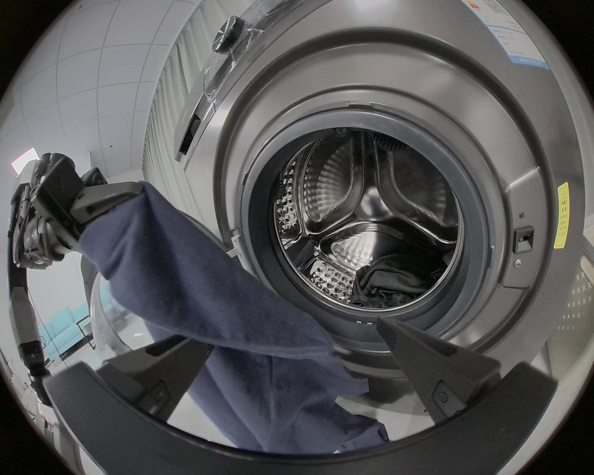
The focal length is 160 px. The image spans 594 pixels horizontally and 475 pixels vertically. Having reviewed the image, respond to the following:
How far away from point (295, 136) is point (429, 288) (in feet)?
1.02

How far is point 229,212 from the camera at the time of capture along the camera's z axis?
0.897ft

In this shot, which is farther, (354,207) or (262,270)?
(354,207)

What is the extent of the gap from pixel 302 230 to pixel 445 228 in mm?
432

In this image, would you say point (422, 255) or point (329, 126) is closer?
point (329, 126)

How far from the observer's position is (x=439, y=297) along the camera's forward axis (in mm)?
165

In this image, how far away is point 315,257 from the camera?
550mm

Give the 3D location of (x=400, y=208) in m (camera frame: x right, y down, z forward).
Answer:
(0.253, -0.069, 0.350)

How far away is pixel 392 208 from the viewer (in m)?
0.36

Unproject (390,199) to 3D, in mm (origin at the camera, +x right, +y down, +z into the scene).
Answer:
(228, -92, 355)

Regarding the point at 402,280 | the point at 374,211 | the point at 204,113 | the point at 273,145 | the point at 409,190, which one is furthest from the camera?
the point at 374,211

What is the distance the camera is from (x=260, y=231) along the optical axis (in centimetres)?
27.2

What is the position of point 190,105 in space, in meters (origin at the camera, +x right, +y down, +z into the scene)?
(-0.198, -0.241, 0.206)

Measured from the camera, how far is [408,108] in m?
0.08

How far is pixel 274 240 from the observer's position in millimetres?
317

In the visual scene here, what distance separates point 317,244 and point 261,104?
18.07 inches

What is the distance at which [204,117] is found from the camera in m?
0.20

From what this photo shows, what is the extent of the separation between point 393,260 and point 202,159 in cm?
42.4

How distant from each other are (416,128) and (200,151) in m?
0.31

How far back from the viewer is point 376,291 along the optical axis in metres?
0.30

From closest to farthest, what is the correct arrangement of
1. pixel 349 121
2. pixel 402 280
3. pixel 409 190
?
pixel 349 121 < pixel 402 280 < pixel 409 190

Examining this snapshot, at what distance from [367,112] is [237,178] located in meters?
0.20

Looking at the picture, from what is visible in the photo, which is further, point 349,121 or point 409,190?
point 409,190
